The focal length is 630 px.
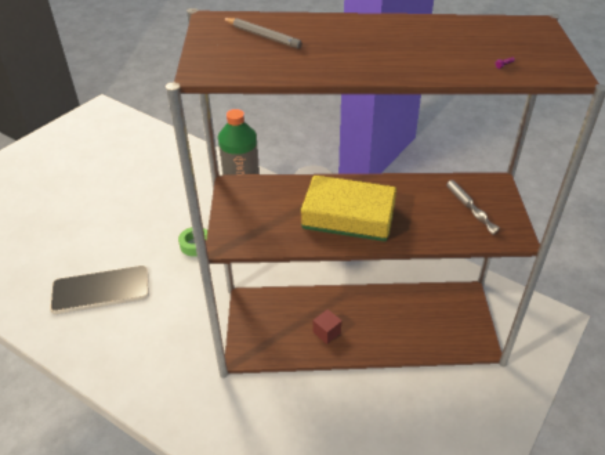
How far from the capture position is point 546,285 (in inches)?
78.27

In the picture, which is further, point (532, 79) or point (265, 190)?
point (265, 190)

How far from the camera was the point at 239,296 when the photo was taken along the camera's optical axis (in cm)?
99.4

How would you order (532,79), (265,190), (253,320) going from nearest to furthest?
(532,79)
(265,190)
(253,320)

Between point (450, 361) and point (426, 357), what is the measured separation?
0.119 ft

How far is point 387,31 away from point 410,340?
1.526 ft

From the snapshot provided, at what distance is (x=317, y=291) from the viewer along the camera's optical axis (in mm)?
998

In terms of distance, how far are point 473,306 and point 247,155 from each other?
18.55 inches

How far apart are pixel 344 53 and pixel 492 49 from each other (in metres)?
0.154

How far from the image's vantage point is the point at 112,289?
101.0cm

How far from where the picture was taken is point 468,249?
74.3 centimetres

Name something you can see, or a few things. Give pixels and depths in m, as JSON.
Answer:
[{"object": "sponge", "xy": [348, 208], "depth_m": 0.752}, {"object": "pencil", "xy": [265, 33], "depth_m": 0.642}, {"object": "phone", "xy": [100, 289], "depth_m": 1.010}]

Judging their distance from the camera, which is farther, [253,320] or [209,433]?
[253,320]

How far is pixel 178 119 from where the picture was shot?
60.0 centimetres

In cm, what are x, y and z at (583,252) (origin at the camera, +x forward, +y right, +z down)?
(209.2, 97.2, 8.6)

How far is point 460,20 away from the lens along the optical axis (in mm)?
682

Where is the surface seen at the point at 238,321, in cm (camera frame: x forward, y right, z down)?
(95.9, -9.5, 14.1)

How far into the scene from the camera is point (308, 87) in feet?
1.910
